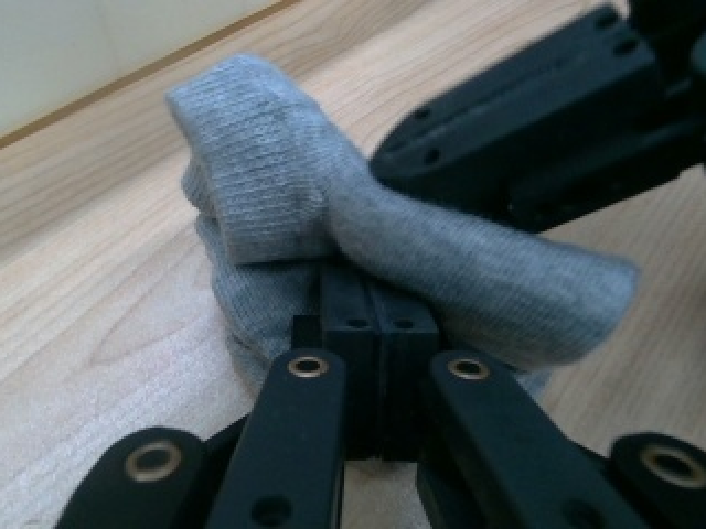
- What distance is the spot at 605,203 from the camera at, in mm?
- 71 mm.
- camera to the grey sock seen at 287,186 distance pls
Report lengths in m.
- 0.081 m.
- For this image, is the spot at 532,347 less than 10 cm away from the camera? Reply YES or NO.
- YES.
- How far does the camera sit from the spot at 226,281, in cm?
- 9.1 cm.
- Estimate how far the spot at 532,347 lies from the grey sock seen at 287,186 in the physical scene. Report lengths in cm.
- 4.5 cm.
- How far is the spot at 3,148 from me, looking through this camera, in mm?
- 142 mm.
